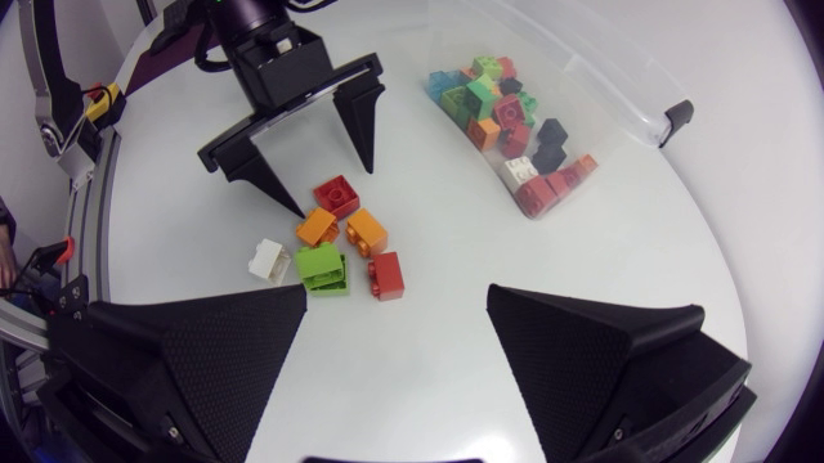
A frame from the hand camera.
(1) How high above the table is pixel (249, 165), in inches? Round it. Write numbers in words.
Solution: Three inches
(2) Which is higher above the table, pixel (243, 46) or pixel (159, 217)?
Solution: Pixel (243, 46)
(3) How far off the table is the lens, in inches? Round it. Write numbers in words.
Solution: Ten inches
